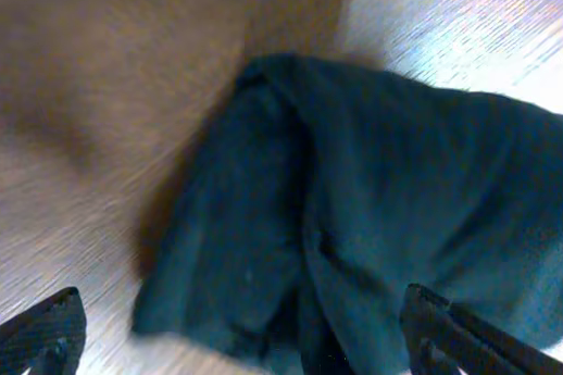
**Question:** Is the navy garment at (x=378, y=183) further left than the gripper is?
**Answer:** No

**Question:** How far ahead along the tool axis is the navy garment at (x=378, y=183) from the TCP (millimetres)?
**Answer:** About 57 millimetres, forward only.

